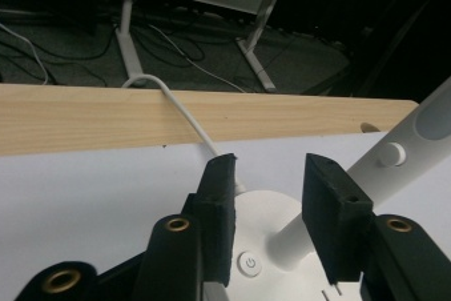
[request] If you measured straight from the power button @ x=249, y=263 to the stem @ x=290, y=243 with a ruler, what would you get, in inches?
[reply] 1.2
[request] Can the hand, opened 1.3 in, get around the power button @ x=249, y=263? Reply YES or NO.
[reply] YES
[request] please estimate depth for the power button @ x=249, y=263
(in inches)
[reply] 7.1
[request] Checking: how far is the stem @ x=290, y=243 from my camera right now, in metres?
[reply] 0.174
